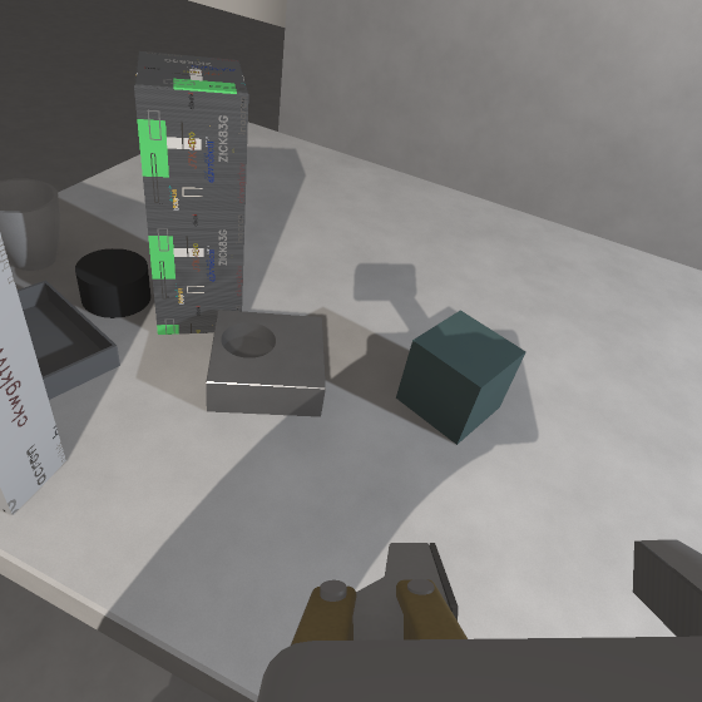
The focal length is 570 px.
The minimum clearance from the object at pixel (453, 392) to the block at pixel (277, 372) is 5.3 cm.
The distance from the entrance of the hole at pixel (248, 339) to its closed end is 1.3 cm.
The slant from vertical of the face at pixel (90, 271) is 90°.
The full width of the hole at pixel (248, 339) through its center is 3.6 cm.
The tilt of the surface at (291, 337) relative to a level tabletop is 0°.
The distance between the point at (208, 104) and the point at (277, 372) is 15.8 cm.
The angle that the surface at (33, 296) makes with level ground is 90°.
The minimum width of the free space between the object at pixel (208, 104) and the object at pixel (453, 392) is 12.4 cm.
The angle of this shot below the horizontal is 41°.
